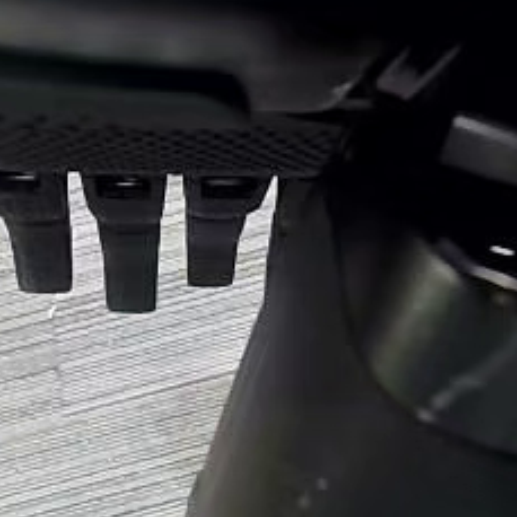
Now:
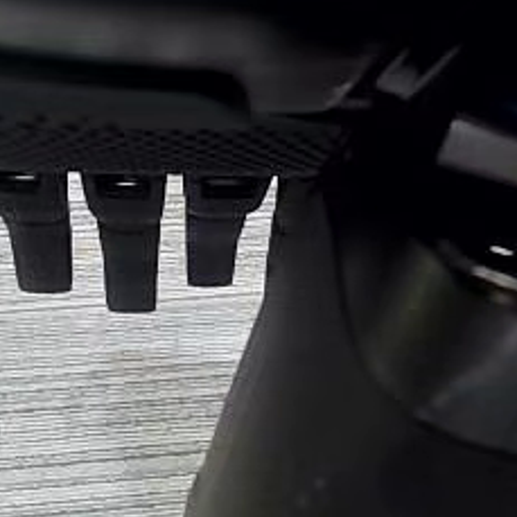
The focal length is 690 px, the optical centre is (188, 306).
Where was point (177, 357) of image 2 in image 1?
hidden
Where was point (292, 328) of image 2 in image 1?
on the gripper
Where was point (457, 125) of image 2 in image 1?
on the gripper
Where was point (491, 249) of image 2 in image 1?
on the gripper
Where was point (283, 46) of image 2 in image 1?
on the gripper
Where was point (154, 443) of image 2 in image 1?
out of view
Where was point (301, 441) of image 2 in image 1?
on the gripper
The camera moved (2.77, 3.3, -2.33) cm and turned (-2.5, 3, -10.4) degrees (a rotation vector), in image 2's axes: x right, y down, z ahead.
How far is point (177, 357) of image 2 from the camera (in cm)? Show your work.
Match in image 1: hidden, so can't triangulate
Depth ≈ 51.5 cm
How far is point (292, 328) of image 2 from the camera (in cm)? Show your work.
Match in image 1: it moves with the camera, so can't triangulate
Depth ≈ 6.5 cm
